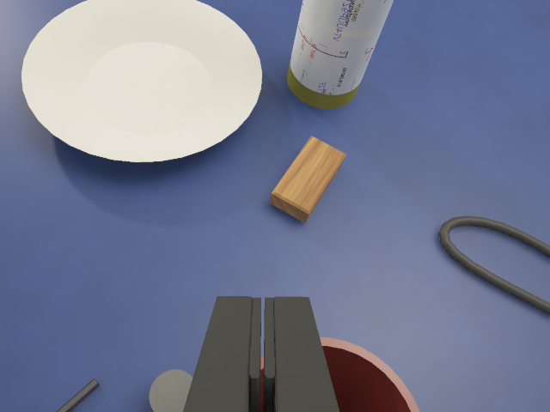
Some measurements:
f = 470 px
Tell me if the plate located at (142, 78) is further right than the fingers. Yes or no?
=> No
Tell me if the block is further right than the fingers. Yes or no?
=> Yes
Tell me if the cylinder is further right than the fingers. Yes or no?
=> No
